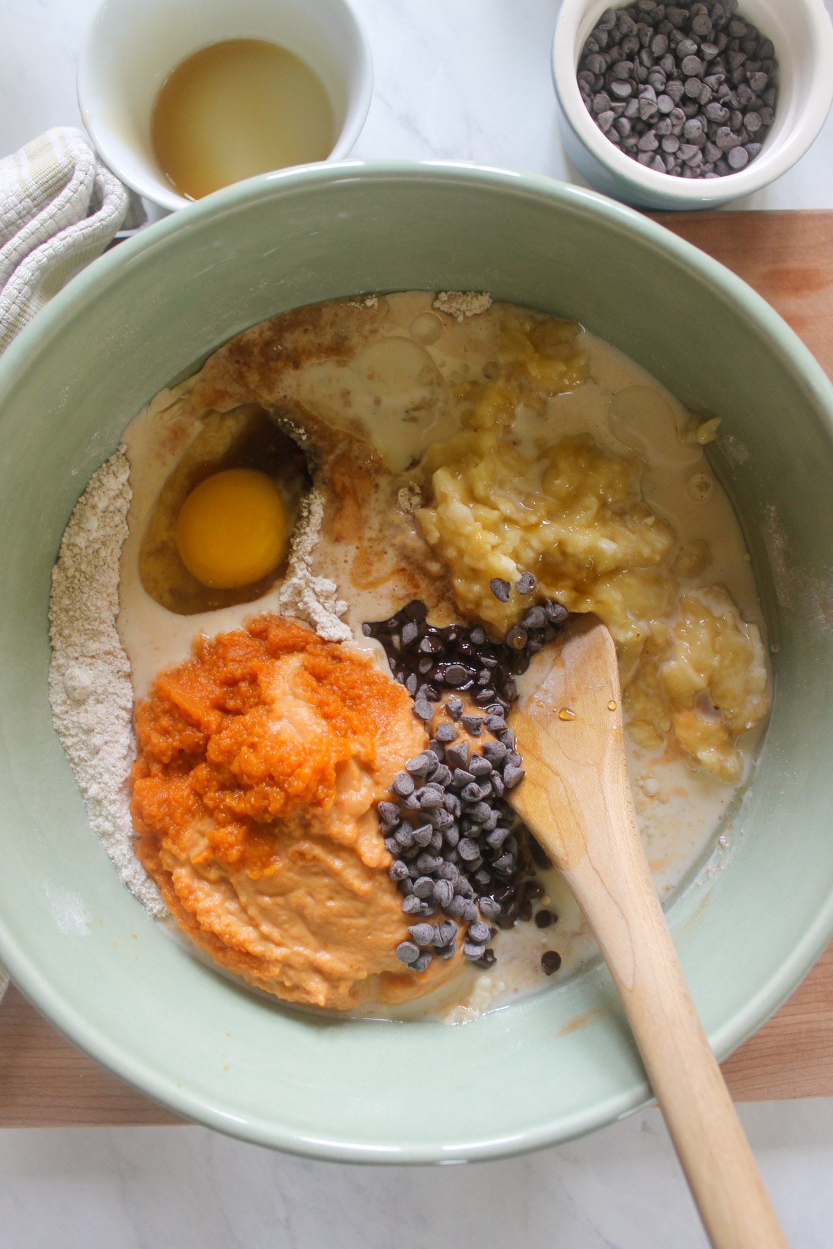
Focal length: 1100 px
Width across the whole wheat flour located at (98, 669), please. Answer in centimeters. Around 2.4cm
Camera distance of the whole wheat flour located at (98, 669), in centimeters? Around 33.7cm
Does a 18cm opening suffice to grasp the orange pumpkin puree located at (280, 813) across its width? Yes
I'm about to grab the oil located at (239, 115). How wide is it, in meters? Around 0.058m
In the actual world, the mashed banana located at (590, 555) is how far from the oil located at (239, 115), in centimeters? Around 18.3cm
